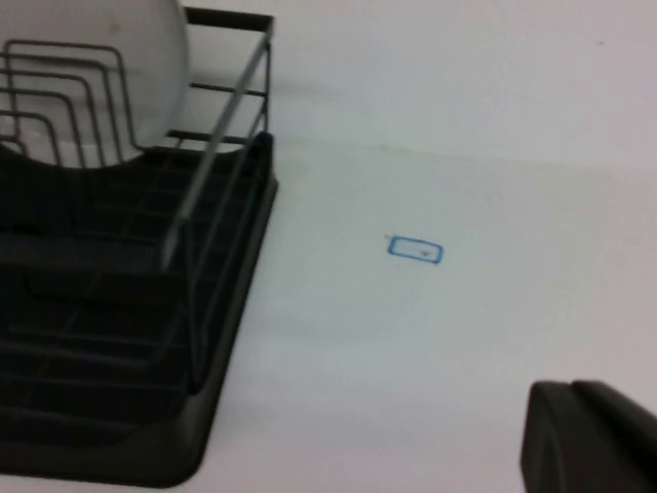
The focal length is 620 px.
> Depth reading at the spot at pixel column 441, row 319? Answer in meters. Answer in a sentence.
The spot at pixel column 441, row 319 appears at a camera distance of 0.412 m.
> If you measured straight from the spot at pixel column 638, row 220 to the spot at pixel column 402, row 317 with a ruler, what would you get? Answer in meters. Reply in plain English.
Straight-line distance, the spot at pixel column 638, row 220 to the spot at pixel column 402, row 317: 0.232 m.
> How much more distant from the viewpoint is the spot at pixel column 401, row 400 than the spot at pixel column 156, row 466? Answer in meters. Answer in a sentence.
The distance from the camera to the spot at pixel column 401, row 400 exceeds that to the spot at pixel column 156, row 466 by 0.063 m.
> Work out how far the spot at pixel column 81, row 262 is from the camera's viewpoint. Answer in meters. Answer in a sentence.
The spot at pixel column 81, row 262 lies at roughly 0.223 m from the camera.
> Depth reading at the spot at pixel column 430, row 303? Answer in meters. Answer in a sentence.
The spot at pixel column 430, row 303 sits 0.424 m from the camera.
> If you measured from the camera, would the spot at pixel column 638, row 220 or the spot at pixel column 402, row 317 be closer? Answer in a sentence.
Of the two, the spot at pixel column 638, row 220 and the spot at pixel column 402, row 317, the one nearest the camera is the spot at pixel column 402, row 317.
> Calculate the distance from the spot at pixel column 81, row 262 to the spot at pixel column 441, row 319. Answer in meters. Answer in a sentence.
The spot at pixel column 81, row 262 and the spot at pixel column 441, row 319 are 0.253 m apart.
